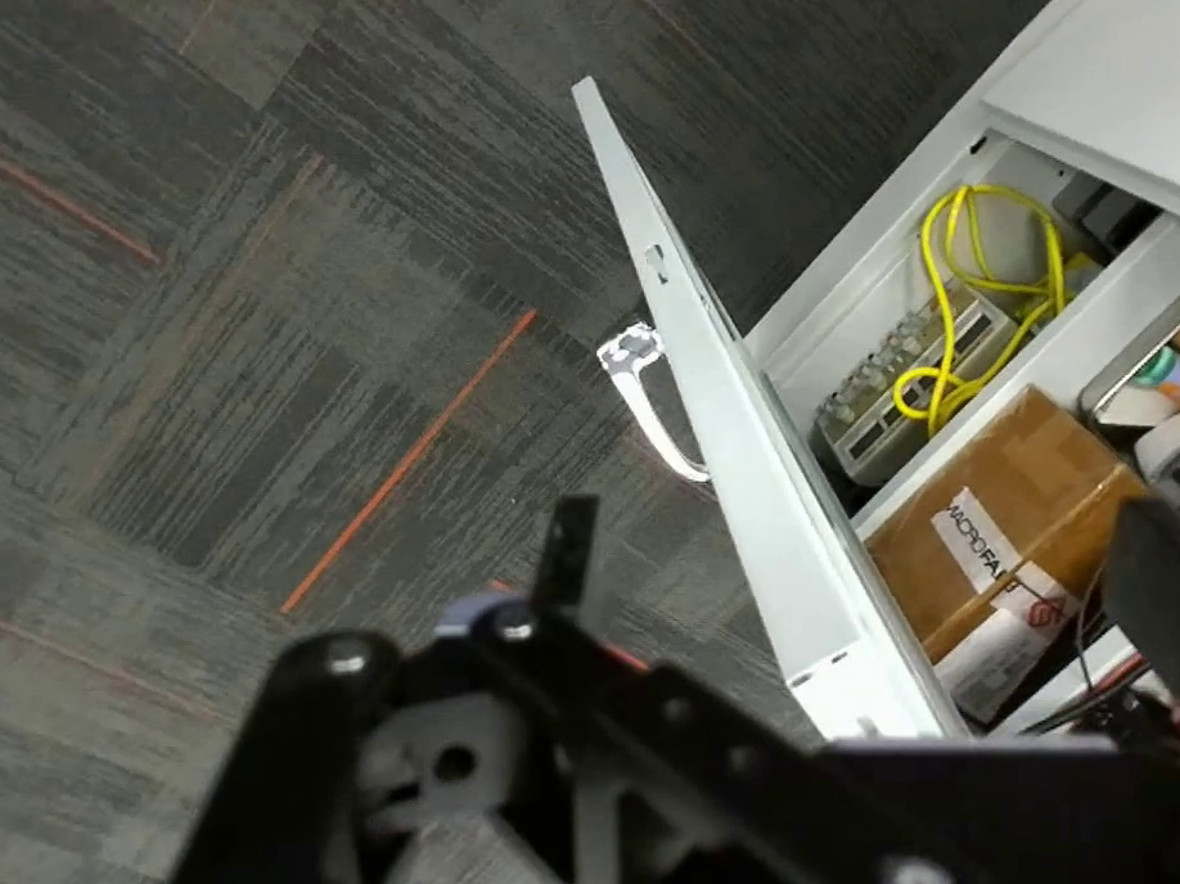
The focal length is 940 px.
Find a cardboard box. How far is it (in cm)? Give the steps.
Position in the image: (991, 548)
Edge pixels: (936, 475), (1072, 616)
Size in the image = √((1072 - 936)² + (616 - 475)²) = 196 px
Real size ≈ 19.4 cm
Depth = focal length · real size / size in the image = 940 · 19.4 / 196 = 93.0 cm
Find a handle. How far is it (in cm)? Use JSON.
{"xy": [631, 352], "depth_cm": 50.5}
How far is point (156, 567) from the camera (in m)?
1.36
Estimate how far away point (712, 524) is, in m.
1.50
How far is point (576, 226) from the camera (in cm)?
123.1
